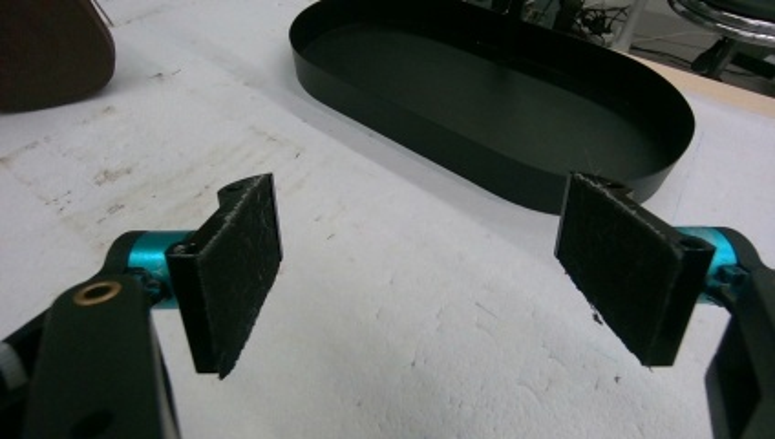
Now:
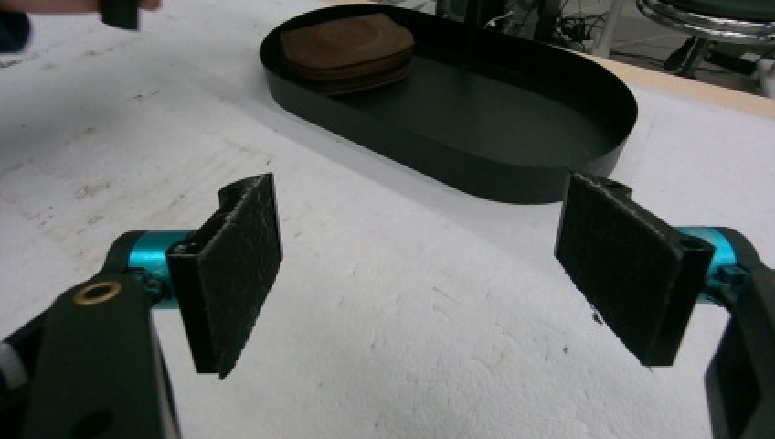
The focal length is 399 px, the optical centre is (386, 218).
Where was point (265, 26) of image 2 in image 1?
[294, 5]
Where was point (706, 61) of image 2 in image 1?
[731, 62]
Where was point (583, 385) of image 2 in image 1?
[637, 419]
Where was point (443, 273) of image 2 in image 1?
[485, 287]
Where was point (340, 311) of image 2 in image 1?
[378, 324]
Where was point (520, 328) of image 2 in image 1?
[568, 352]
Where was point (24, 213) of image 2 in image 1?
[41, 196]
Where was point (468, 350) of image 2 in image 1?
[514, 374]
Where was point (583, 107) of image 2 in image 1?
[629, 112]
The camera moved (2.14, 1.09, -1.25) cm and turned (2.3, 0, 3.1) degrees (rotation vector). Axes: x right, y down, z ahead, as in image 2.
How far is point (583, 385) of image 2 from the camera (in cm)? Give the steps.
Match in image 1: (637, 419)
Lens distortion: small
Corrected for the turn = (637, 419) rotated by (-2.3, 0, -3.1) degrees = (653, 425)
Shift in x = 653 - 583 = 70 px
Pixels from centre = 653 - 386 = 267 px
Depth = (focal length · move right - pixels from centre · move ahead) / shift = (399 · 2.14 - 267 · (-1.25)) / 70 = (853.86 - (-333.75)) / 70 = 1187.61 / 70 = 17.0 cm
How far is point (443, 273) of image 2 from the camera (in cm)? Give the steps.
Match in image 1: (485, 287)
Lens distortion: small
Corrected for the turn = (485, 287) rotated by (-2.3, 0, -3.1) degrees = (490, 298)
Shift in x = 490 - 443 = 47 px
Pixels from centre = 490 - 386 = 104 px
Depth = (focal length · move right - pixels from centre · move ahead) / shift = (399 · 2.14 - 104 · (-1.25)) / 47 = (853.86 - (-130)) / 47 = 983.86 / 47 = 20.9 cm
